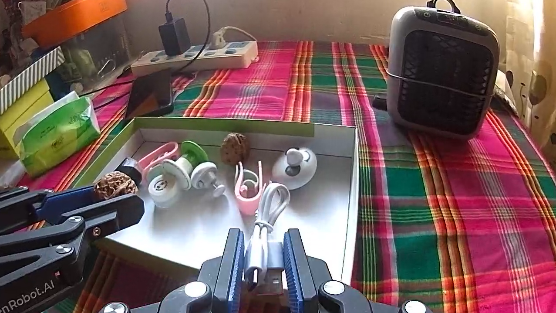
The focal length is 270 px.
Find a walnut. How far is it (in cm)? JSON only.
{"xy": [234, 151], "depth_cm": 23.2}
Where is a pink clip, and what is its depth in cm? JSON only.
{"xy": [246, 190], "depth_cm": 20.8}
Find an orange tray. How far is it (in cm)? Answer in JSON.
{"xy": [94, 8], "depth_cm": 40.8}
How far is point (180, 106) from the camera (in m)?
0.350
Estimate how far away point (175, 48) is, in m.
0.451
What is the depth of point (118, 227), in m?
0.126
